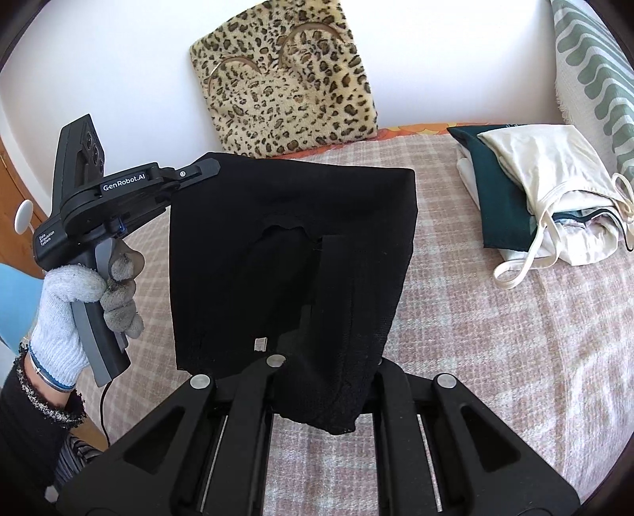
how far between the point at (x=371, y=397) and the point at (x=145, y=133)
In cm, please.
90.1

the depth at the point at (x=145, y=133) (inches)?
23.2

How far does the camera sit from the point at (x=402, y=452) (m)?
0.039

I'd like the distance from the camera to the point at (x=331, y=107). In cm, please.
45.3

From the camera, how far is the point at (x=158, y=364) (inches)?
7.7

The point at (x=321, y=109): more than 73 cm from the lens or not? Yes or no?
no

